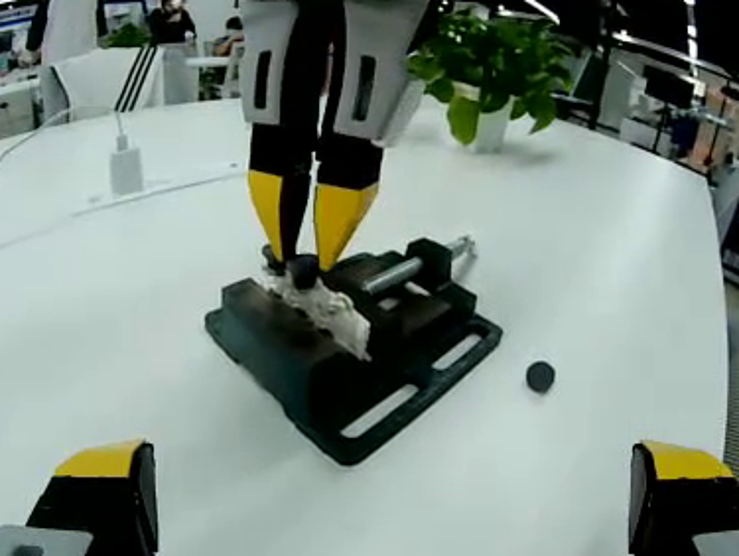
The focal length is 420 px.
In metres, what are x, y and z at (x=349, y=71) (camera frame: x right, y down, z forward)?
(-0.008, -0.080, 0.148)

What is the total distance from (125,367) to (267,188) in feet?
0.446

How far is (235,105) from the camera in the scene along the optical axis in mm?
956

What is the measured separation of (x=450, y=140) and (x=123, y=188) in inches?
25.45

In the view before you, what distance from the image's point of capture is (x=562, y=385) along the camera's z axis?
240mm

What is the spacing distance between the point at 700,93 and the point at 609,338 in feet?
18.724

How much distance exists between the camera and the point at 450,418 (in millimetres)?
212

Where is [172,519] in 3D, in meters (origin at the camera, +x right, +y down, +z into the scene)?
(-0.084, 0.102, 0.141)

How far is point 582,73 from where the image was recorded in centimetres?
161.8

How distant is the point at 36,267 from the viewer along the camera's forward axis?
0.276 metres

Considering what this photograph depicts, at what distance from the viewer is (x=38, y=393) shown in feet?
0.576

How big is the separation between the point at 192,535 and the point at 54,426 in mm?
99

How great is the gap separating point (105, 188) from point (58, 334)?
28.2cm

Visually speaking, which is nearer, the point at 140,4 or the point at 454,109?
the point at 454,109

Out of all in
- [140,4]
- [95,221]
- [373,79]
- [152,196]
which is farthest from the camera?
[140,4]

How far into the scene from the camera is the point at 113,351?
0.217m

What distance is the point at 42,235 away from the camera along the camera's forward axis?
319mm

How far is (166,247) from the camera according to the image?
0.329 metres

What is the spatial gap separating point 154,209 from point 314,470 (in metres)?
0.335

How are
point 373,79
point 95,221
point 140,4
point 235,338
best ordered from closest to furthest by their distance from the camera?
point 373,79
point 235,338
point 95,221
point 140,4

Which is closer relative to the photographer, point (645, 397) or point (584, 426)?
point (584, 426)

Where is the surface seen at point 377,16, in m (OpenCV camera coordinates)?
(0.002, -0.097, 0.134)

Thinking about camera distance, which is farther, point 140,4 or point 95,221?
point 140,4
